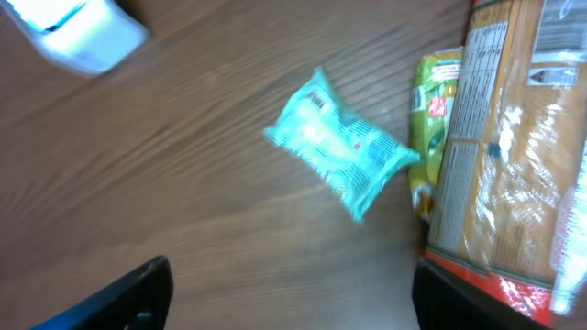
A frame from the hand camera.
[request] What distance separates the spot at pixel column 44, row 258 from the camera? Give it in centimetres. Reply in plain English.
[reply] The spot at pixel column 44, row 258 sits 40 cm from the camera.
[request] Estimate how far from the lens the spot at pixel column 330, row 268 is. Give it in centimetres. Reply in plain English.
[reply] The spot at pixel column 330, row 268 appears at a camera distance of 29 cm.
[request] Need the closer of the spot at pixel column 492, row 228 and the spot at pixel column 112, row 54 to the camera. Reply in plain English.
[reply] Measured from the camera, the closer of the spot at pixel column 492, row 228 and the spot at pixel column 112, row 54 is the spot at pixel column 492, row 228.
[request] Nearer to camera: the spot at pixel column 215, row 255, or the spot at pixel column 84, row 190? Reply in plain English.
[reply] Of the spot at pixel column 215, row 255 and the spot at pixel column 84, row 190, the one in front from the camera's view is the spot at pixel column 215, row 255.
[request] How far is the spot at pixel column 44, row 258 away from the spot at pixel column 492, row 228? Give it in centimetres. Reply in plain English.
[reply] The actual distance between the spot at pixel column 44, row 258 and the spot at pixel column 492, row 228 is close to 52 cm.
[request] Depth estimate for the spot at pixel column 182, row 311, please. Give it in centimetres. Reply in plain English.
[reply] Relative to the camera, the spot at pixel column 182, row 311 sits at a depth of 34 cm.
